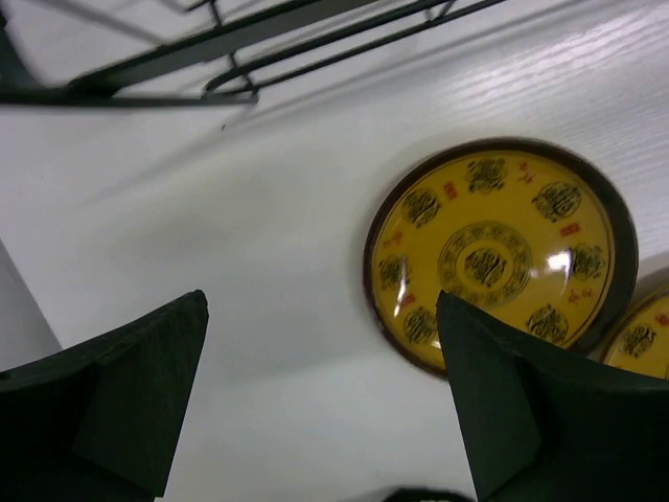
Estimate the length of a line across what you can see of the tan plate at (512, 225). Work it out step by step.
Real span ≈ 14.9 cm
Edge pixels: (364, 275), (633, 229)
Span in the image = sqrt((633 - 364)^2 + (275 - 229)^2) = 273 px
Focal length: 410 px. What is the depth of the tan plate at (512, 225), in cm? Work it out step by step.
Distance from the camera = focal length * real span / span in the image = 410 * 14.9 / 273 = 22.4 cm
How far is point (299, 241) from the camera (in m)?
0.261
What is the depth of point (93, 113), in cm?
25.6
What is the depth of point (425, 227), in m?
0.244
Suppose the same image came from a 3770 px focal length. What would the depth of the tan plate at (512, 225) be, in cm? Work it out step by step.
Distance from the camera = focal length * real span / span in the image = 3770 * 14.9 / 273 = 205.8 cm
